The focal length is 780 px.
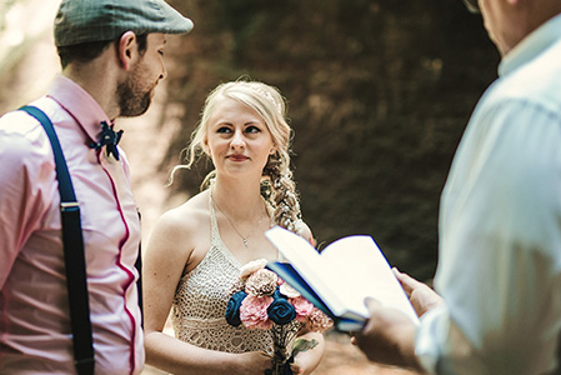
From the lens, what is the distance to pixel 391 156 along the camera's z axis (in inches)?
357

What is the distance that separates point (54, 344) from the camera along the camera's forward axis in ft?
6.40

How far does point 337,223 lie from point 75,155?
7.07 m

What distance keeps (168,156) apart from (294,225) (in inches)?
238

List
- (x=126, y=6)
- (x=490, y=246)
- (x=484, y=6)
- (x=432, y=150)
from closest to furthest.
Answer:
(x=490, y=246)
(x=484, y=6)
(x=126, y=6)
(x=432, y=150)

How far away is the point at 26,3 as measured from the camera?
1073 centimetres

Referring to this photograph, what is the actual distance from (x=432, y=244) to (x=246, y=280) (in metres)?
6.33

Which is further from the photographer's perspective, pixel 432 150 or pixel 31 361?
pixel 432 150

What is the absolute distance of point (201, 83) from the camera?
30.0 feet

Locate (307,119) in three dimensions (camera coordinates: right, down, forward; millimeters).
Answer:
(320, -798, 9147)

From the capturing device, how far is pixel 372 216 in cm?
899

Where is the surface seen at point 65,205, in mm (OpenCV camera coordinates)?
(-544, 47, 1951)

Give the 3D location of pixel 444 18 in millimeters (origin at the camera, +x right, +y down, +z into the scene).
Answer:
(1891, -1961, 9083)

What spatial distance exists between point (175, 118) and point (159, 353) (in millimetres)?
6514

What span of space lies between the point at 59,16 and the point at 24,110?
30 cm

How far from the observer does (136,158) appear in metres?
8.98

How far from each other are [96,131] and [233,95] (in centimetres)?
107

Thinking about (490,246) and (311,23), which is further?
(311,23)

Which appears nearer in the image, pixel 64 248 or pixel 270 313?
pixel 64 248

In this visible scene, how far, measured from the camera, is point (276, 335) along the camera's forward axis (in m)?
2.67

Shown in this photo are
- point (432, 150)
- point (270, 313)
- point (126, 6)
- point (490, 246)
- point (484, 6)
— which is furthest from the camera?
point (432, 150)

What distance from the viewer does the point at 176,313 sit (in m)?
2.99

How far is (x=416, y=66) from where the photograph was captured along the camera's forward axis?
9.01 m
